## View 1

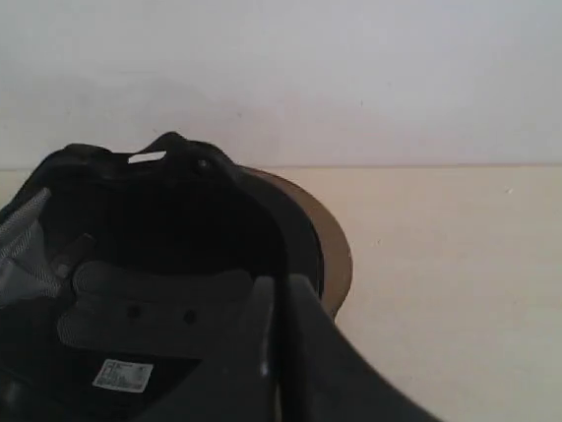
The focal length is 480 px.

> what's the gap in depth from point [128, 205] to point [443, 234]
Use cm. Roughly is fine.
6 cm.
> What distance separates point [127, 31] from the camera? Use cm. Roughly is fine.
43 cm.
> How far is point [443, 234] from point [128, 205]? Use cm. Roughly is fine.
30 cm.
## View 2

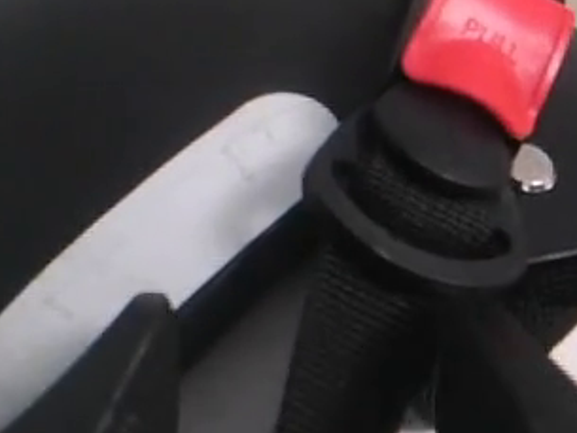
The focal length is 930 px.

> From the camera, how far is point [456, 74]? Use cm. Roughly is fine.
13 cm.
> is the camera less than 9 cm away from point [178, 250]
No.
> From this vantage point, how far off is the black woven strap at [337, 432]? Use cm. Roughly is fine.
12 cm.
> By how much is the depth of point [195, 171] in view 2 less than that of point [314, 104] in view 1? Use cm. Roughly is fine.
35 cm.
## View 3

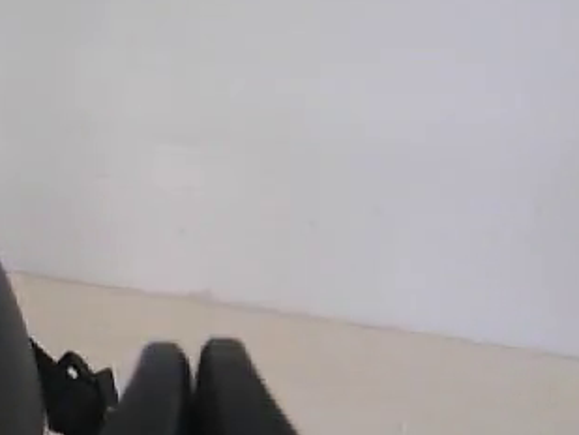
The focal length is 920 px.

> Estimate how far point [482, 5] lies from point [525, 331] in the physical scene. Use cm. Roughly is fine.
27 cm.
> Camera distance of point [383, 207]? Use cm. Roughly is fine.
67 cm.
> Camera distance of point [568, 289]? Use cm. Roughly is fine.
68 cm.
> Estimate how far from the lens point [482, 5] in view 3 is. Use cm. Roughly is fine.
56 cm.
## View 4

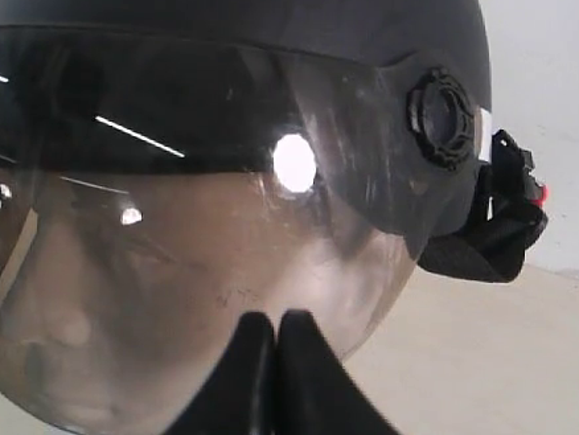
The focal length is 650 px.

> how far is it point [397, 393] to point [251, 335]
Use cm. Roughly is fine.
48 cm.
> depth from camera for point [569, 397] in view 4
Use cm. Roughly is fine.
55 cm.
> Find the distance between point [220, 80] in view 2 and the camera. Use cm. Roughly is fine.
15 cm.
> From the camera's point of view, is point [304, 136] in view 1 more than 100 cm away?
No.
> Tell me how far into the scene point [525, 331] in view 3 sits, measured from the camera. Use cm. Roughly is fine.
72 cm.
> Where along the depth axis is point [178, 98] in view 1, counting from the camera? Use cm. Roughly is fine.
50 cm.
